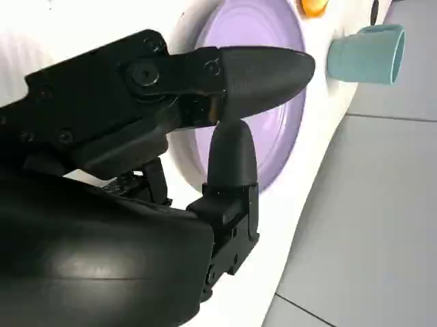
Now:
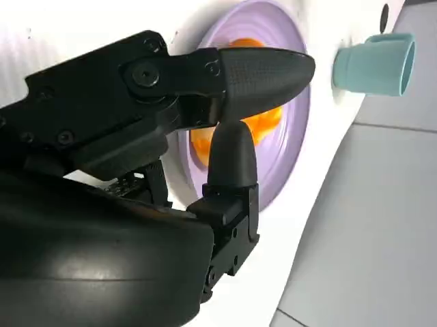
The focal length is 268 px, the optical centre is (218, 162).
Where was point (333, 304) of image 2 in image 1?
[329, 289]
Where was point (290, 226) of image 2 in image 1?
[287, 214]
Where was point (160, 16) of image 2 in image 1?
[162, 3]
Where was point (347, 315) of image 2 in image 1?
[343, 298]
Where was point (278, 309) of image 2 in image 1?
[277, 294]
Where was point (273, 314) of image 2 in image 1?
[271, 301]
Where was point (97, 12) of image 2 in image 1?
out of view
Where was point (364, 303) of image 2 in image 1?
[359, 287]
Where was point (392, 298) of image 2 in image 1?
[385, 280]
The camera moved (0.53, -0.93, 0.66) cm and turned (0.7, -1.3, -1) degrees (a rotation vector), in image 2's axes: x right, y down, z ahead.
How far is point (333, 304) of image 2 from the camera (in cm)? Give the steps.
In image 1: (329, 289)
Lens distortion: small
Corrected for the turn = (329, 289) rotated by (-0.7, 1.3, 1) degrees = (335, 296)
Shift in y = 296 - 304 = -8 px, too small to triangulate
Estimated depth ~ 39.5 cm
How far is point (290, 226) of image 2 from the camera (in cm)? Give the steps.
In image 1: (287, 214)
Lens distortion: small
Corrected for the turn = (287, 214) rotated by (-0.7, 1.3, 1) degrees = (293, 219)
Shift in y = 219 - 226 = -7 px, too small to triangulate
Estimated depth ~ 39.9 cm
